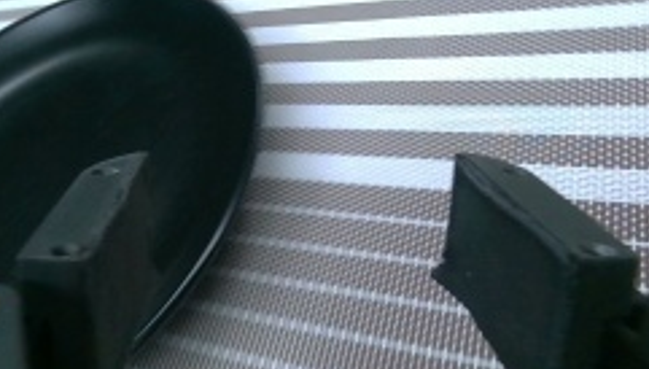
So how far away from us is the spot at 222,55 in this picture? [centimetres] 22.6 centimeters
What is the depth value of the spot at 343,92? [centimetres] 22.5 centimeters
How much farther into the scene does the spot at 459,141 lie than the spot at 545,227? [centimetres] 11.7 centimeters
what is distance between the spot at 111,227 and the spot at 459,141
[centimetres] 14.2 centimeters
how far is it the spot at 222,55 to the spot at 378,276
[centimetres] 10.8 centimeters
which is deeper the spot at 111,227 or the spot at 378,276 The spot at 378,276
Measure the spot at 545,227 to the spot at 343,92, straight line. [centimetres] 15.2 centimeters
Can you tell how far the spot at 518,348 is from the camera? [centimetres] 8.6 centimeters
